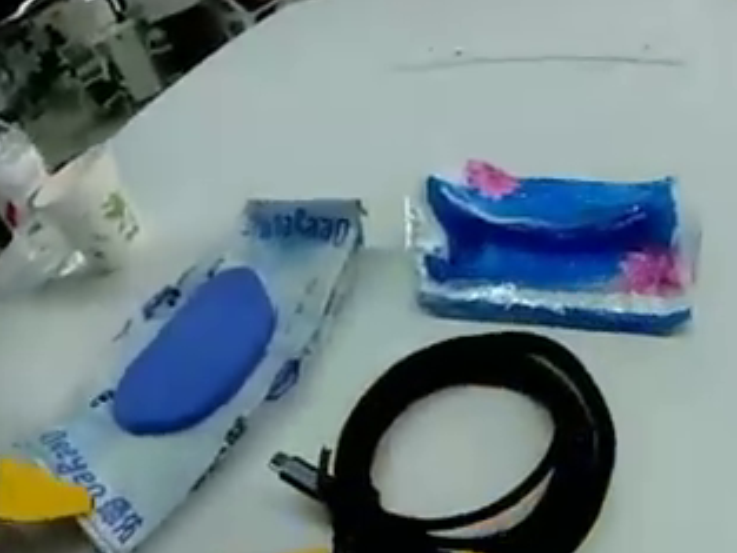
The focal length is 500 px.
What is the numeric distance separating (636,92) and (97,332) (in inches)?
17.67

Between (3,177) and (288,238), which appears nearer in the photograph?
(288,238)

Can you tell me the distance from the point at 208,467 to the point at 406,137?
0.903ft

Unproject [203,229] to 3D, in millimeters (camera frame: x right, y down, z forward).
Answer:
(-123, -36, 357)

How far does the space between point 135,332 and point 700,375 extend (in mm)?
300

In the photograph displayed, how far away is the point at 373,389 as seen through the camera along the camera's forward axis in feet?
0.67

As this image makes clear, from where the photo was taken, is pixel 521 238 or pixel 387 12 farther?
pixel 387 12

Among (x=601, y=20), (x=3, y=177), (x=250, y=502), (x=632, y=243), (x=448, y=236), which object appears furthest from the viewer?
(x=601, y=20)

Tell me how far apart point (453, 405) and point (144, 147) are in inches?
20.91

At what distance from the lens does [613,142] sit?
0.30 m

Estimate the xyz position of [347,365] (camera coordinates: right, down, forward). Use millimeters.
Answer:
(-10, 41, 225)

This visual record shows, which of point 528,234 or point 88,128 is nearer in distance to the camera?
point 528,234

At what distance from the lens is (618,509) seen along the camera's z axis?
142 millimetres

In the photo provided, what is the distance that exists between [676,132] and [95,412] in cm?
41.0

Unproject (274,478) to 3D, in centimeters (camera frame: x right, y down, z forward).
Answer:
(-3.9, 8.3, 19.1)

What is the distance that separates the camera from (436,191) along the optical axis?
0.808ft

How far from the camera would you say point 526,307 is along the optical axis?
213 millimetres

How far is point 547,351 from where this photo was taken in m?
0.19

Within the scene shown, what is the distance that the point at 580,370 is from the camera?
0.584 ft

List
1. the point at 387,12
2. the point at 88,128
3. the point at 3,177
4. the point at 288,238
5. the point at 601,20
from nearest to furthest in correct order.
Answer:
the point at 288,238 < the point at 3,177 < the point at 601,20 < the point at 387,12 < the point at 88,128

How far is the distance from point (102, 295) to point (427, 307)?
250 mm

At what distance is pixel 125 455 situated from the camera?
21.1 centimetres

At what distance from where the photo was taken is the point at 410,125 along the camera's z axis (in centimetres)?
38.5
